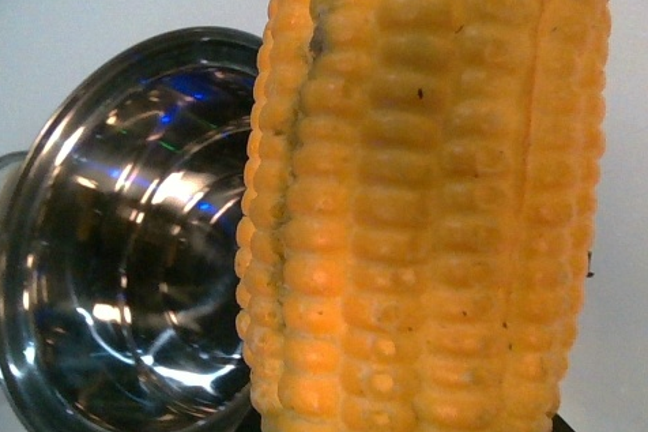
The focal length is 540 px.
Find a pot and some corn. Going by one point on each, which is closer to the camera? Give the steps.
Pot: at (59, 203), depth ≈ 35.8 cm
Corn: at (426, 232), depth ≈ 6.2 cm
Compare the depths: 6.2 < 35.8
Closer to the camera: corn
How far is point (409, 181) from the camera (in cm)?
6.2
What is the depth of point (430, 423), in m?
0.06
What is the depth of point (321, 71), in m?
0.07
